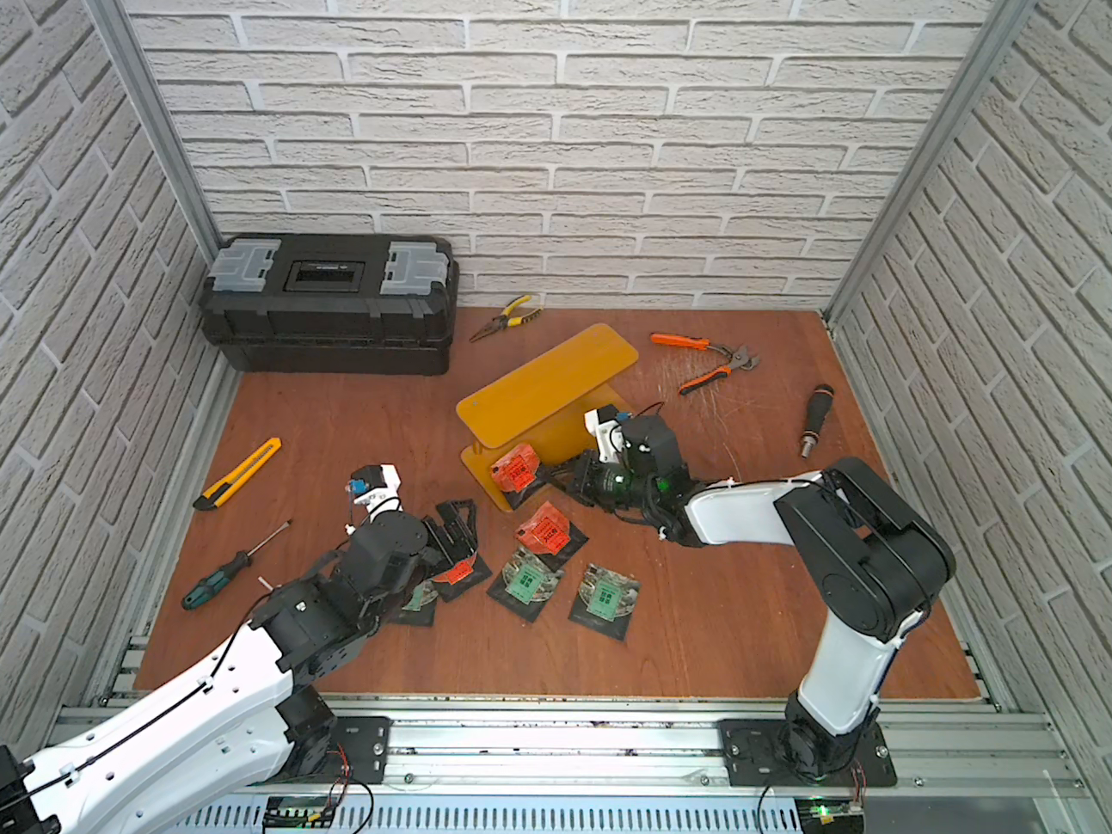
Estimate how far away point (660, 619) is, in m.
0.863
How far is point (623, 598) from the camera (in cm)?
87.3
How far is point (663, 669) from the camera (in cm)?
82.3
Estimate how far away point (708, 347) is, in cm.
116.4
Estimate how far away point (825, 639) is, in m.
0.595
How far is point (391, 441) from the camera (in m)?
1.041
